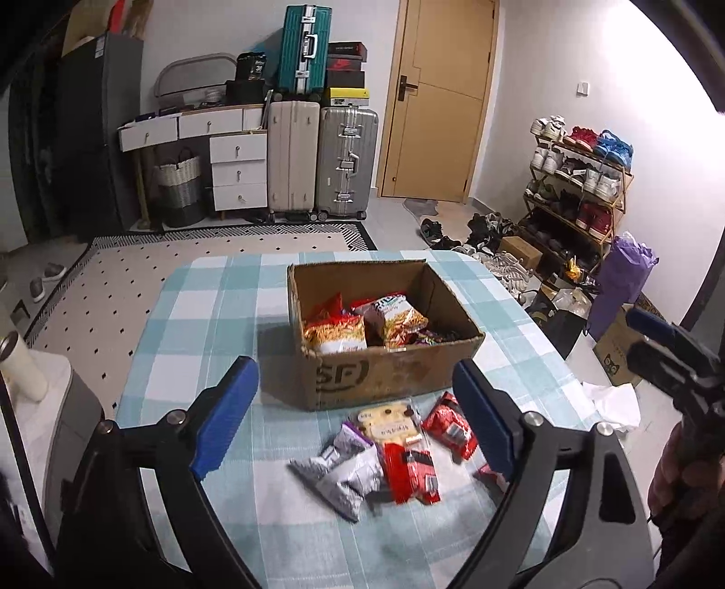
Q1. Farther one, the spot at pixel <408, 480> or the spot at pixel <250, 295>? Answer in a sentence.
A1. Between the spot at pixel <250, 295> and the spot at pixel <408, 480>, the one that lies farther from the camera is the spot at pixel <250, 295>.

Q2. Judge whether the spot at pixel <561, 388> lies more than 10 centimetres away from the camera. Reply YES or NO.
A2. YES

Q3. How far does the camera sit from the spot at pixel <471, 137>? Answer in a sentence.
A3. Looking through the camera, the spot at pixel <471, 137> is about 212.1 centimetres away.

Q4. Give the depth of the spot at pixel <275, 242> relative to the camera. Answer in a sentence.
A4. Looking through the camera, the spot at pixel <275, 242> is about 149.8 centimetres away.

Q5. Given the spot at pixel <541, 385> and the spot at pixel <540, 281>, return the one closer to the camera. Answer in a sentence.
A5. Of the spot at pixel <541, 385> and the spot at pixel <540, 281>, the lower depth value goes to the spot at pixel <541, 385>.

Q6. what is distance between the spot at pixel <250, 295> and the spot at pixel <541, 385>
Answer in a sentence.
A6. The distance from the spot at pixel <250, 295> to the spot at pixel <541, 385> is 50.2 centimetres.

